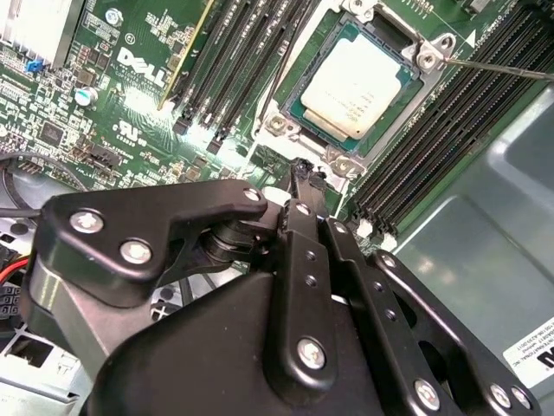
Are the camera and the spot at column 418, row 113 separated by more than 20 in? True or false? False
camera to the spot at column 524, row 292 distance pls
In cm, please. Roughly 14.7 cm from the viewpoint.
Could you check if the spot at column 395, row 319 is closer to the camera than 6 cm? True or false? False
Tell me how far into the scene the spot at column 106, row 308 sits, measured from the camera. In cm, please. It's 6.6 cm away.
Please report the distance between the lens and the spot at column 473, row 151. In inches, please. Its depth is about 8.0 in.
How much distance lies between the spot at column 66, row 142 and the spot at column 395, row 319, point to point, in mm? Looks like 204 mm.
